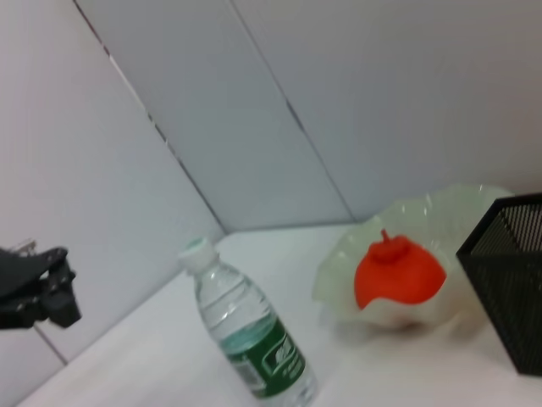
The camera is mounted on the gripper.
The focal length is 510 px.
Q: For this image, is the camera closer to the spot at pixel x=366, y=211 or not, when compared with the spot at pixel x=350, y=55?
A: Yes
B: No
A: B: No
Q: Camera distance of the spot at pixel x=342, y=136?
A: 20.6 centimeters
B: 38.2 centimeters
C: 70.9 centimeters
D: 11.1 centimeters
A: C: 70.9 centimeters
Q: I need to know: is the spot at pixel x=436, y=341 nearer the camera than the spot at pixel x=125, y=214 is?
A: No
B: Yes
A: B: Yes
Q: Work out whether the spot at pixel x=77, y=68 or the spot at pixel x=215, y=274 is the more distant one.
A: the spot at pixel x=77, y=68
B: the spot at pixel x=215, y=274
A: A: the spot at pixel x=77, y=68
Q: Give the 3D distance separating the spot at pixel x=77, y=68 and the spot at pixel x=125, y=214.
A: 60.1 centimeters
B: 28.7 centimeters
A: B: 28.7 centimeters
